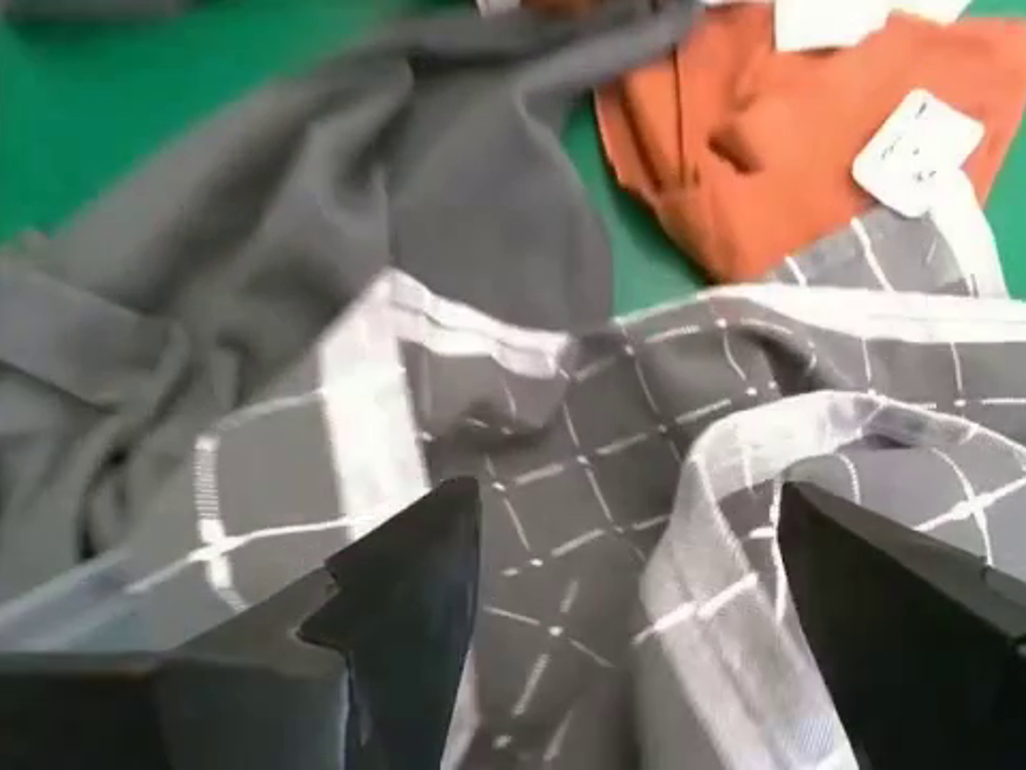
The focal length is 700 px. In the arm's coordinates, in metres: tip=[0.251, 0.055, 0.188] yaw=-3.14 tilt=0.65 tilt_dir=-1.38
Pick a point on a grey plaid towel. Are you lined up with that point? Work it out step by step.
Grey plaid towel: pixel (1022, 424)
Where the gripper would land if it went straight down: (659, 556)
Error right in the image ≈ 0.133 m
Error up in the image ≈ 0.047 m
Image right, in the arm's axes = (cos(yaw), sin(yaw)) = (cos(-3.14), sin(-3.14)) = (-1.000, -0.002)
Image up, in the arm's axes = (-sin(yaw), cos(yaw)) = (0.002, -1.000)
Move = error right · image right + error up · image up = 0.133 · (-1.000, -0.002) + 0.047 · (0.002, -1.000) = (-0.133, -0.047) m
Goal = tip + move = (0.251, 0.055) + (-0.133, -0.047) = (0.118, 0.008) m
Distance to move = √((-0.133)² + (-0.047)²) = 0.141 m
Lined up (within 0.02 m)? 0.141 ≥ 0.02, so no
